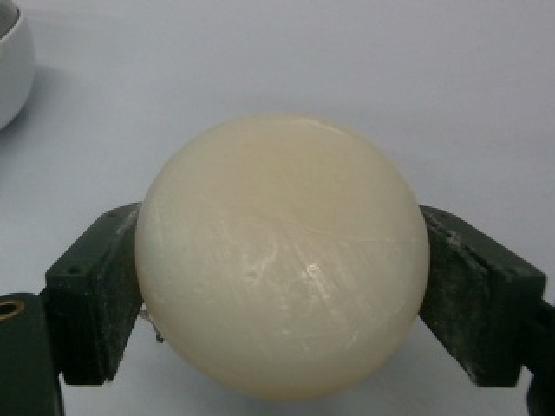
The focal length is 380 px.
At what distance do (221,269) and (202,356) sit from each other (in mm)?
17

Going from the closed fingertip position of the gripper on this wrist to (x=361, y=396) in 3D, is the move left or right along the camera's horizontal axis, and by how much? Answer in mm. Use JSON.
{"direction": "right", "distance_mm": 27}

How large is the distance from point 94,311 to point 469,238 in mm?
76

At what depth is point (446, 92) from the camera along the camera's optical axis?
6.72 inches

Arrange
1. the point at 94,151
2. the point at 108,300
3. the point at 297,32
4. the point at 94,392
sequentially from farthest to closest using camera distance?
the point at 297,32, the point at 94,151, the point at 94,392, the point at 108,300

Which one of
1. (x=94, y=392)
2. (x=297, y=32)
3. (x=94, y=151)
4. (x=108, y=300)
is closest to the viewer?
(x=108, y=300)

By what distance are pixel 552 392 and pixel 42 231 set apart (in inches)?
6.67

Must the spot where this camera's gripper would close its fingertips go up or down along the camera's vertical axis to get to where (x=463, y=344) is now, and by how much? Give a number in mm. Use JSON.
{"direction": "down", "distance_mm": 19}

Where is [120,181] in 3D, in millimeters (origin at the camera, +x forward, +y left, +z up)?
(160, 69, 12)

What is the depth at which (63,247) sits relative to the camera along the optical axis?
5.80 inches

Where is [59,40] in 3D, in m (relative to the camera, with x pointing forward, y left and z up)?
(0.206, 0.126, 0.097)

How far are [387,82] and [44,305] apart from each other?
0.534ft

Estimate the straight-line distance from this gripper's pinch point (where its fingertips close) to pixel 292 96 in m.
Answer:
0.087

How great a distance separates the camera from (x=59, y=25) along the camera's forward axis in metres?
0.213

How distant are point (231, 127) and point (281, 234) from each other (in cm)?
3.1

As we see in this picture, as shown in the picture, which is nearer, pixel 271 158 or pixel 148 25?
pixel 271 158

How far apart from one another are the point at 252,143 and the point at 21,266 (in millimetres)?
121

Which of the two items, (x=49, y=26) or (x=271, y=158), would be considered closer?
(x=271, y=158)

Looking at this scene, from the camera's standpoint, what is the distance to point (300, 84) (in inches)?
7.02

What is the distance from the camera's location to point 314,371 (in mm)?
69

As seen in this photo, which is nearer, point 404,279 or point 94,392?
point 404,279

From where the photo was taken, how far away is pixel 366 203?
0.269ft

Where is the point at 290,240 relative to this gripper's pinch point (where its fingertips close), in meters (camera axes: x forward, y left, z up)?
(-0.037, -0.004, 0.002)

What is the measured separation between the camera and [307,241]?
0.248 feet

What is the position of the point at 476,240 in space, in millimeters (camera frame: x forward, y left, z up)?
(83, -41, -7)

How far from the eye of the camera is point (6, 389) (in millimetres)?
46

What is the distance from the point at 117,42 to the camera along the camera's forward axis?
202mm
